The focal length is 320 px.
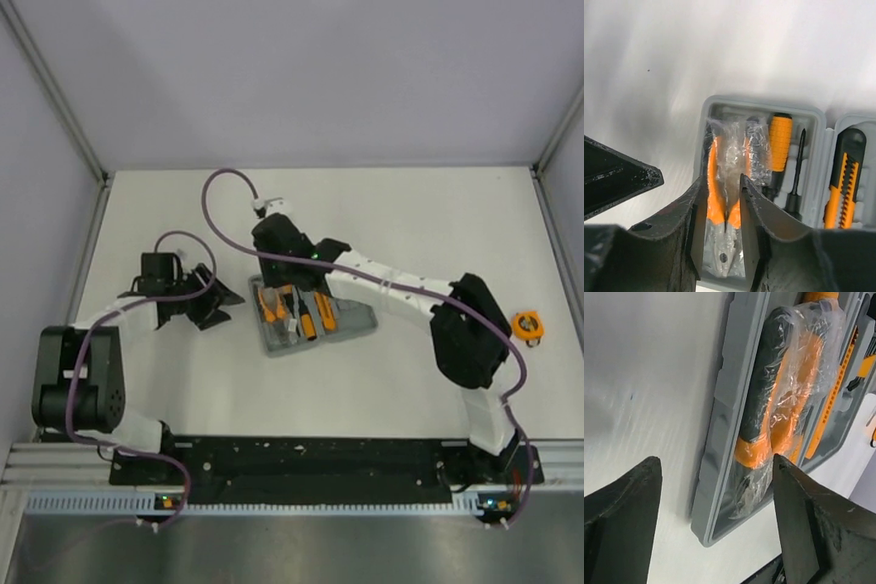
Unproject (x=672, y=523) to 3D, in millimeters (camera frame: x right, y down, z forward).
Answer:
(-42, 61, 235)

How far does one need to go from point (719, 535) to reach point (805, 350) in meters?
0.150

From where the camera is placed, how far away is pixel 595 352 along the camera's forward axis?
0.125m

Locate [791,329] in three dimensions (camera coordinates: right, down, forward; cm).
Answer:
(3.1, -5.6, 16.4)

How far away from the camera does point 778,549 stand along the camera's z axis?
52.7 cm

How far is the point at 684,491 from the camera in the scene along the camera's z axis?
0.227 meters

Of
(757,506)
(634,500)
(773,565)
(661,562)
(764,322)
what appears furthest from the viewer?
(773,565)

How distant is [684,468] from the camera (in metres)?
0.213

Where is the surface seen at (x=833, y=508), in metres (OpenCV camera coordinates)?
(0.027, 0.019, 0.088)

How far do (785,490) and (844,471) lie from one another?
53.9cm

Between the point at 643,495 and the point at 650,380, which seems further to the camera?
the point at 650,380

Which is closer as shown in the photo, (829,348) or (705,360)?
(705,360)

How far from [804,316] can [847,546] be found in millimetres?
143

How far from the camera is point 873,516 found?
0.277 feet

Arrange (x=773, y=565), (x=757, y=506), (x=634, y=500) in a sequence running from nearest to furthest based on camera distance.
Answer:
(x=634, y=500), (x=757, y=506), (x=773, y=565)

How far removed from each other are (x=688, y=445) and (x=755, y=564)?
1.063 ft

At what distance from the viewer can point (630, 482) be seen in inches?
4.21

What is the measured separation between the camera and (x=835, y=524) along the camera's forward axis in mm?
75

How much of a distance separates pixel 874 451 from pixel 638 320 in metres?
0.829

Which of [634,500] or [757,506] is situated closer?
[634,500]

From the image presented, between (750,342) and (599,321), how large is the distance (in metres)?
0.073

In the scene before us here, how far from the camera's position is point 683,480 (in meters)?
0.219

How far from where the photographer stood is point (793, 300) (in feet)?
0.675
